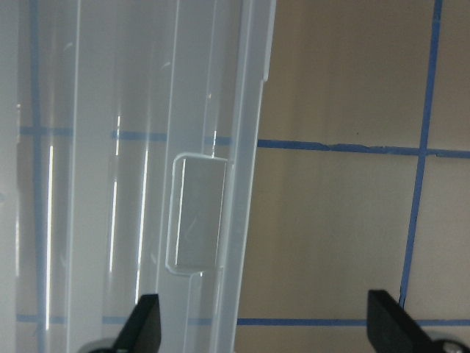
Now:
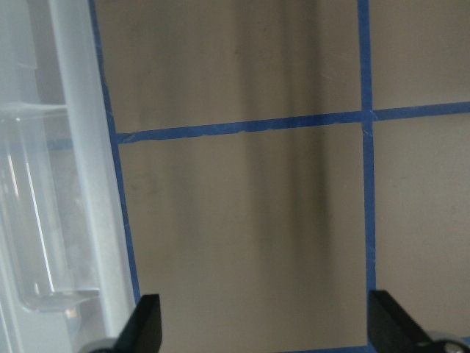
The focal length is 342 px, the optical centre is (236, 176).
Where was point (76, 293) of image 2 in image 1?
out of view
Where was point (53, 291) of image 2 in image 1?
out of view
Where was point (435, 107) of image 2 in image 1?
[288, 142]
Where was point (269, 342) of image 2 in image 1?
hidden
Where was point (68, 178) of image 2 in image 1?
out of view
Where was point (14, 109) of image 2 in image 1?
out of view
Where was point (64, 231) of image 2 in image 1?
out of view
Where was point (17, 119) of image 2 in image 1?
out of view
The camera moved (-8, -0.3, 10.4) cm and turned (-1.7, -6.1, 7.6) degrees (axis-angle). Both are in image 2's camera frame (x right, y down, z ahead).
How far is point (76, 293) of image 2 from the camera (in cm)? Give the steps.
In image 1: out of view, so can't triangulate
Depth by eye ≈ 34.6 cm
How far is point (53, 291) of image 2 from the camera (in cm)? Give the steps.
In image 1: out of view, so can't triangulate
Depth by eye ≈ 34.4 cm
